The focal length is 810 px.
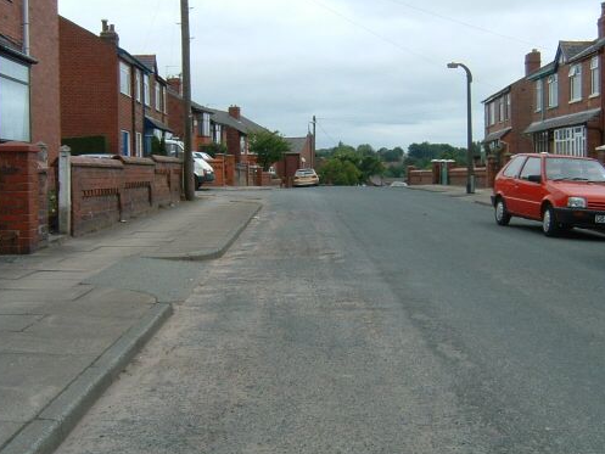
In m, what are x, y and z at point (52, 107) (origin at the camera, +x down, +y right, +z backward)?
(-3.45, -7.21, -23.32)

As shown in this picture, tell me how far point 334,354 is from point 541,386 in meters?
1.71

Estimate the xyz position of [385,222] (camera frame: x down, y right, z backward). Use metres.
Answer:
(-0.12, 1.95, -18.99)

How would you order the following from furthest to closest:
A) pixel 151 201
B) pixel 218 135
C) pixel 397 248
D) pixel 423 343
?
pixel 218 135, pixel 151 201, pixel 397 248, pixel 423 343

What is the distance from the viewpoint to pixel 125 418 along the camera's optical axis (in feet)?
16.8

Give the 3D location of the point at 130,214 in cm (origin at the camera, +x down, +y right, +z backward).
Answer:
(-28, -393, -1850)

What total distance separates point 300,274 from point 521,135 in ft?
134

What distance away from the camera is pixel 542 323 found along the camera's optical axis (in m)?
7.61

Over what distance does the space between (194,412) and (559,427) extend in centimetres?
226

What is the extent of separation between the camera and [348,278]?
10461 millimetres

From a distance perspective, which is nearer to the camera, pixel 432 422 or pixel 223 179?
pixel 432 422

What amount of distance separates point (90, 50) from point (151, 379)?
32183 millimetres

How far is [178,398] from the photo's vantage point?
18.0 ft

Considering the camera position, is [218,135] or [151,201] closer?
[151,201]

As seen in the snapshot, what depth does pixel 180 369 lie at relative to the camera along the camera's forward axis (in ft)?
20.4

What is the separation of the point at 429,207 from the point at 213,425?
67.5 feet

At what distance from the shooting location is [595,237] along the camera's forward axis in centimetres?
1612

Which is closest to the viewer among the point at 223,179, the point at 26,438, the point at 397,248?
the point at 26,438

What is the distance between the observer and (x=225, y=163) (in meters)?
48.1

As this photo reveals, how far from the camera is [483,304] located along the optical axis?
8.50 metres

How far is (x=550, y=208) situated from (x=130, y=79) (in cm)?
2725

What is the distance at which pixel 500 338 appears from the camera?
697 centimetres

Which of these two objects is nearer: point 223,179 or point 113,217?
point 113,217
